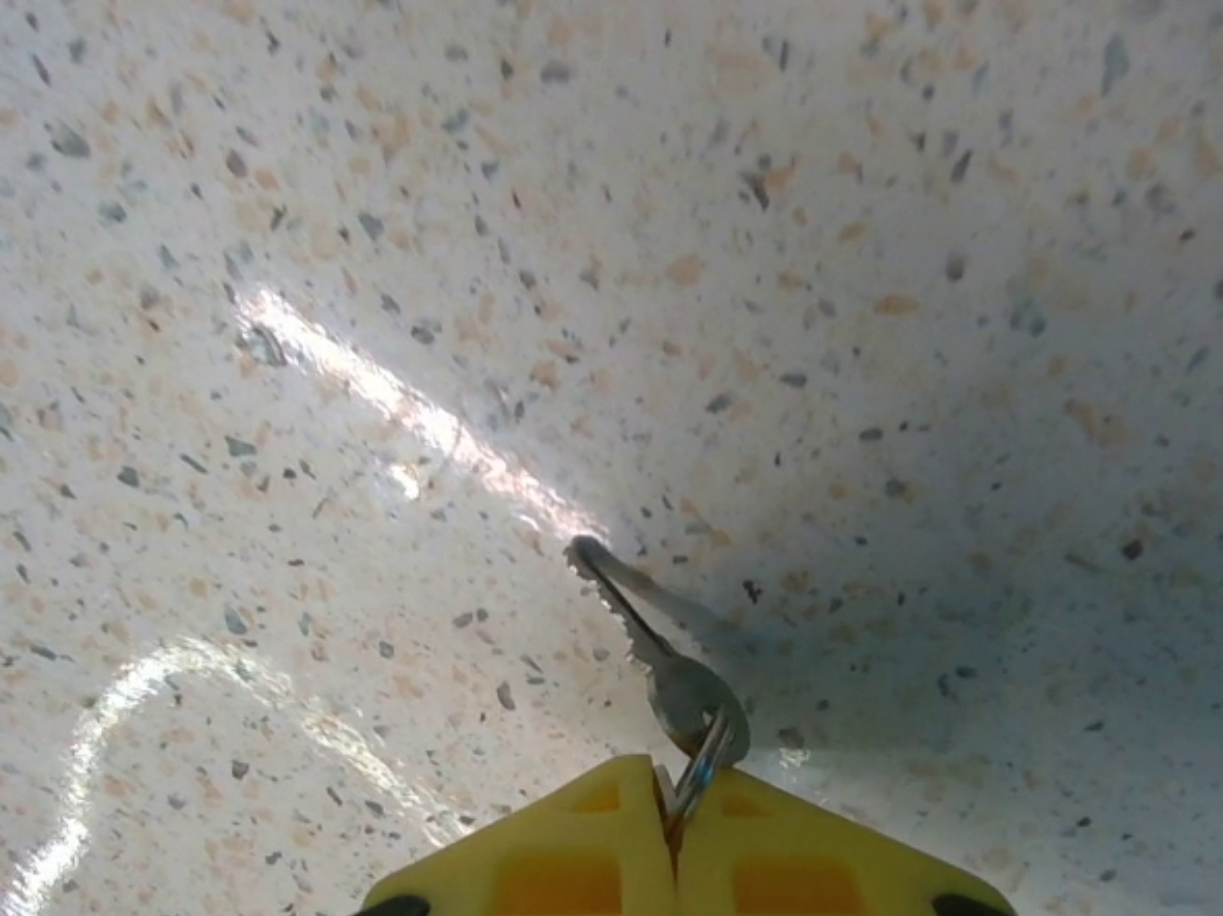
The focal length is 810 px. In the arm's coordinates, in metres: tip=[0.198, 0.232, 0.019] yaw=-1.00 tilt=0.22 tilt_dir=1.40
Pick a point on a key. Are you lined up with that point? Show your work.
Key: pixel (689, 695)
Spot straight below the gripper: (691, 751)
Error right in the image ≈ 0.000 m
Error up in the image ≈ 0.011 m
Image right, in the arm's axes = (cos(yaw), sin(yaw)) = (cos(-1.00), sin(-1.00)) = (0.540, -0.841)
Image up, in the arm's axes = (-sin(yaw), cos(yaw)) = (0.841, 0.540)
Move = error right × image right + error up × image up = 0.000 × (0.540, -0.841) + 0.011 × (0.841, 0.540) = (0.009, 0.006) m
Goal = tip + move = (0.198, 0.232) + (0.009, 0.006) = (0.207, 0.238) m
Distance to move = √(0.009² + 0.006²) = 0.011 m
Lined up (within 0.02 m)? 0.011 < 0.02, so yes
